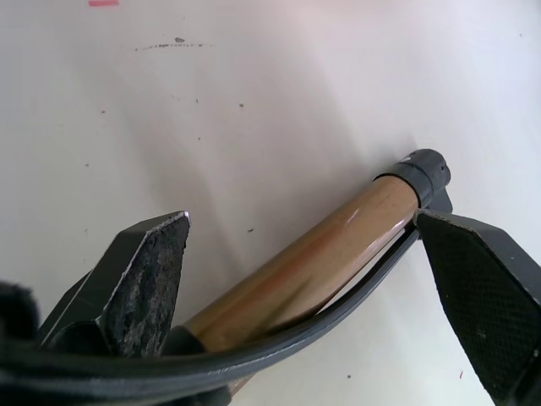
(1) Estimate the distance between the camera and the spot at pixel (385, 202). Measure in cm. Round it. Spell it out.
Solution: fifteen centimetres
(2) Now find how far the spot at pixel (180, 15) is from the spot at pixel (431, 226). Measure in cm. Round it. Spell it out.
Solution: fifteen centimetres
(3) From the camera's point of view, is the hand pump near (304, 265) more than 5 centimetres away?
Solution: yes
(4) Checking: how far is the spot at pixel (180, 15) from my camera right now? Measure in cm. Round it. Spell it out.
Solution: sixteen centimetres
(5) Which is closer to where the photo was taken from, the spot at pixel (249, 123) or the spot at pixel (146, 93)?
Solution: the spot at pixel (146, 93)
